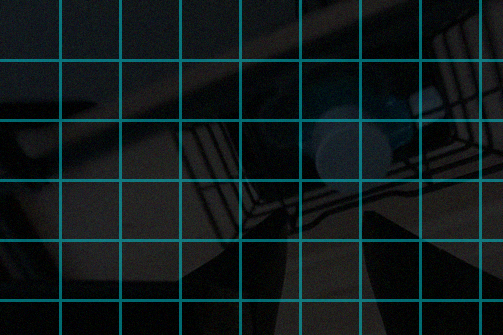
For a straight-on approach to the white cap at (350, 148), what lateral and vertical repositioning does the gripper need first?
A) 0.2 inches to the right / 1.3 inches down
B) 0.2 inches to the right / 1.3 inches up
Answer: B)
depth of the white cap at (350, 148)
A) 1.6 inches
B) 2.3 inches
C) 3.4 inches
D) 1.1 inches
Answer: C)
